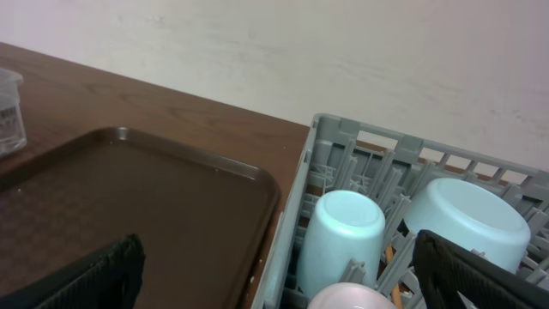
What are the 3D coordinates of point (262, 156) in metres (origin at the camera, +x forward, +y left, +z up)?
(0.471, 0.017, -0.006)

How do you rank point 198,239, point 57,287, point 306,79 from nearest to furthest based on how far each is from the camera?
point 57,287, point 198,239, point 306,79

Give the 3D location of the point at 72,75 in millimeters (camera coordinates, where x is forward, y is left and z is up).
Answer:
(617, 447, 175)

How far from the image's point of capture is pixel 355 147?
1.316ft

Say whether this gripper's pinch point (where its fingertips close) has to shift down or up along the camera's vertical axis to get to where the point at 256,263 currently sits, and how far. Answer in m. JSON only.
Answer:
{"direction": "down", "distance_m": 0.079}

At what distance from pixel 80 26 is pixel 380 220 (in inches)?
30.12

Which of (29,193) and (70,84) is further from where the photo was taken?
(70,84)

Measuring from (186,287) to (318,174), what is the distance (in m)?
0.229

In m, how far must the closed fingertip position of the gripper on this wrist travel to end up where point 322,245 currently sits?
0.127

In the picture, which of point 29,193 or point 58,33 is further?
point 58,33

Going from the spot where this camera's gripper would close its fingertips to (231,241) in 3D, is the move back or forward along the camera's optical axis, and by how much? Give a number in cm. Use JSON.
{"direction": "forward", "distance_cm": 21.1}

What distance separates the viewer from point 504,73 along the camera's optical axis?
48.4 centimetres

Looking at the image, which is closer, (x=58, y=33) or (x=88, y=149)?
(x=88, y=149)

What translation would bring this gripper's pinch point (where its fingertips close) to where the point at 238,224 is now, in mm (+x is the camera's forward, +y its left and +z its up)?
(234, 39, -49)

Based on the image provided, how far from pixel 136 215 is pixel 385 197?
0.310 meters

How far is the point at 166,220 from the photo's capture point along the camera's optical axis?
0.314m

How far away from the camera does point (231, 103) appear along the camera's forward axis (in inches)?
24.92

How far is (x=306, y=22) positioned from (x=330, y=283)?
0.468 metres

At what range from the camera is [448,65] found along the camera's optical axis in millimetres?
500

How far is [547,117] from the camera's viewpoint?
49.7 centimetres

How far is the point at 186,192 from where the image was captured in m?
0.359

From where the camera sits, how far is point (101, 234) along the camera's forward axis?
11.09 inches

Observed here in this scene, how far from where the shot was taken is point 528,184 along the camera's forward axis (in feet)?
1.236

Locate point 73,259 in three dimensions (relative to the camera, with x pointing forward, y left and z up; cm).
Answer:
(25.4, 18.3, -9.8)

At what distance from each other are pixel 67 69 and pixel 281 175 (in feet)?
1.906

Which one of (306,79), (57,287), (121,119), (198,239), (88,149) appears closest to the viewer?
(57,287)

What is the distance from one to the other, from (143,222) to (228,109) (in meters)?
0.353
